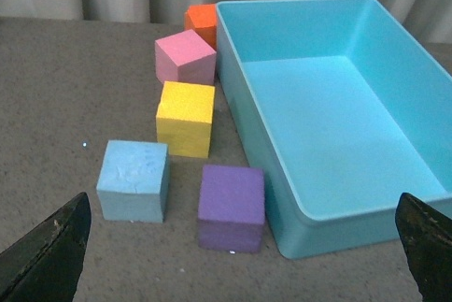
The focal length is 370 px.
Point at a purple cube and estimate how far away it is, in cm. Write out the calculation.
Location: (231, 218)
Edge pixels: (228, 250), (234, 167)
Apparent span = sqrt((234 - 228)**2 + (250 - 167)**2) = 83 px
True span ~ 7.8 cm
Depth = focal length * true span / apparent span = 370 * 7.8 / 83 = 34.8 cm
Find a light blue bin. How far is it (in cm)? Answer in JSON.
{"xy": [351, 119], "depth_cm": 49.5}
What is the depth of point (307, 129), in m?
0.476
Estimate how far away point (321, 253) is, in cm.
36.0
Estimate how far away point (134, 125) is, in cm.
46.0
